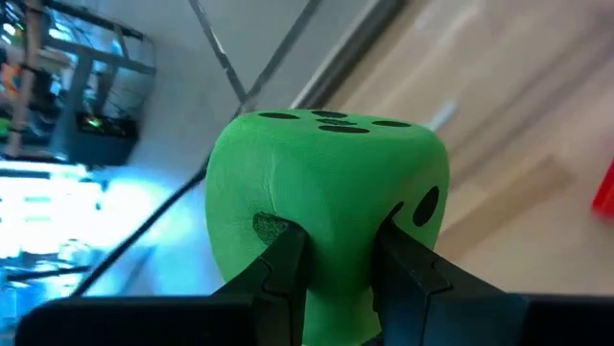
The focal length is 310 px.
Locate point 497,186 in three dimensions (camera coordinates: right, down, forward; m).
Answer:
(0.146, 0.008, 0.240)

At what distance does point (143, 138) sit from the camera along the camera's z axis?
114.33 inches

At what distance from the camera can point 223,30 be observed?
6.771ft

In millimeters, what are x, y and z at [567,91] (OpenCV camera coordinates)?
(180, -59, 215)

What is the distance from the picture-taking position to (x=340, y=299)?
9.1 centimetres

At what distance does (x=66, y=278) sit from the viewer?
370.1cm

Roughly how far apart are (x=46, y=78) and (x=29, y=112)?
0.37 m

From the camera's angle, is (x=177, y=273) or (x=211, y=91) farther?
(x=177, y=273)

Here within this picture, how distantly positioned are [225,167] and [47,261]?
4757 mm

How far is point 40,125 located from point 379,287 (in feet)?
12.01

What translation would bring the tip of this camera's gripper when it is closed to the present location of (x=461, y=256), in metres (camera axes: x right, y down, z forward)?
(0.115, 0.046, 0.143)

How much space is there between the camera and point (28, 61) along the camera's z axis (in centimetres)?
244.4

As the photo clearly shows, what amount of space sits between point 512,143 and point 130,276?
3.47 m

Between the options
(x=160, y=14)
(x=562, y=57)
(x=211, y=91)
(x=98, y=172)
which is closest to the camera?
(x=562, y=57)

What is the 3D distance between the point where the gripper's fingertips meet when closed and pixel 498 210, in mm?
187

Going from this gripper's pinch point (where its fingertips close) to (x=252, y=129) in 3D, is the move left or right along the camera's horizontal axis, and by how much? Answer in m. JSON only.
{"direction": "left", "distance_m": 0.029}

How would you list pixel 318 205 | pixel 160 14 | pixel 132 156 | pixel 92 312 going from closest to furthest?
pixel 92 312, pixel 318 205, pixel 160 14, pixel 132 156

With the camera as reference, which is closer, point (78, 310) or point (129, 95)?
point (78, 310)

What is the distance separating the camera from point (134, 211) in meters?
2.96

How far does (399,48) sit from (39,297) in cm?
479.8

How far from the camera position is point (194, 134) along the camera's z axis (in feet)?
7.43

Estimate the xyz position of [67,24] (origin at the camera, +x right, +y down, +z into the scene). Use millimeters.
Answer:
(-2057, -1286, 2613)

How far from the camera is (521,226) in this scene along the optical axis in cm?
22.8

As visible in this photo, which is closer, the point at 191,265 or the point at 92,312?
the point at 92,312

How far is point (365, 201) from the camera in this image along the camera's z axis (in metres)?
0.09

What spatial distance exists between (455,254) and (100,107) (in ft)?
11.18

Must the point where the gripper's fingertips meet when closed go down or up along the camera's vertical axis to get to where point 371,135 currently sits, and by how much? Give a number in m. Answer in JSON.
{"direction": "up", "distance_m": 0.032}
